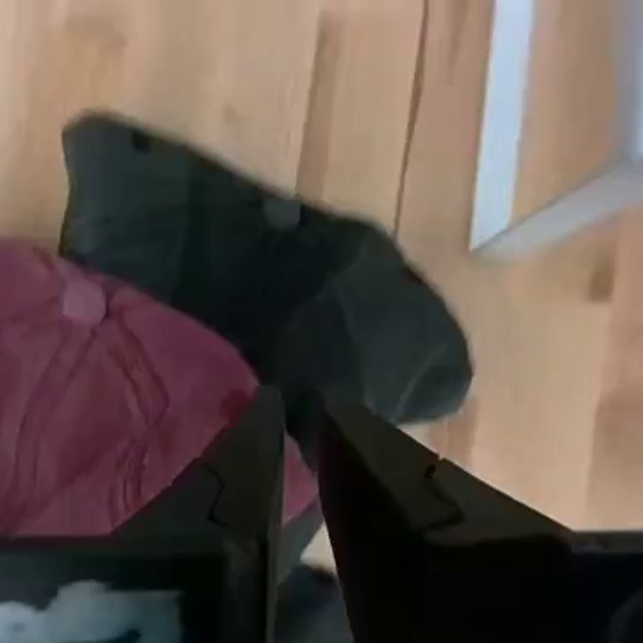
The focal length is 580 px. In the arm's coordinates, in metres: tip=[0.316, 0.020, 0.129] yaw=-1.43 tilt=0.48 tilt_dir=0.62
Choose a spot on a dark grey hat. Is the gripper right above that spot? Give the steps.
Dark grey hat: pixel (222, 233)
Going straight down, the gripper lands at: (355, 381)
Offset right in the image ≈ -0.047 m
Offset up in the image ≈ 0.057 m
Image right, in the arm's axes = (cos(yaw), sin(yaw)) = (cos(-1.43), sin(-1.43)) = (0.140, -0.990)
Image up, in the arm's axes = (-sin(yaw), cos(yaw)) = (0.990, 0.140)
Move = offset right · image right + offset up · image up = -0.047 · (0.140, -0.990) + 0.057 · (0.990, 0.140) = (0.050, 0.055) m
Target = tip + move = (0.316, 0.020) + (0.050, 0.055) = (0.366, 0.075) m
Distance to move = √(0.050² + 0.055²) = 0.074 m
Lined up (within 0.02 m)? 0.074 ≥ 0.02, so no
